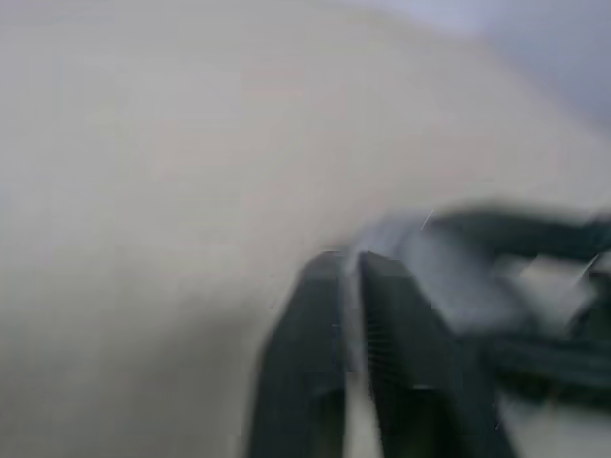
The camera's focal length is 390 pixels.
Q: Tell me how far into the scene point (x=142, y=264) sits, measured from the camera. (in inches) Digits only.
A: 5.6
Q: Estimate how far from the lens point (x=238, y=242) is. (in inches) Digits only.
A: 6.3
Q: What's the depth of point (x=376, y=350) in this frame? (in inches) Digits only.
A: 2.7
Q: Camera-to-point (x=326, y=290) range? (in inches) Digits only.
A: 3.0
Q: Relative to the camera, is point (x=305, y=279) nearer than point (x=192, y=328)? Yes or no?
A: Yes
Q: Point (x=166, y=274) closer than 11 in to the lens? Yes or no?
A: Yes
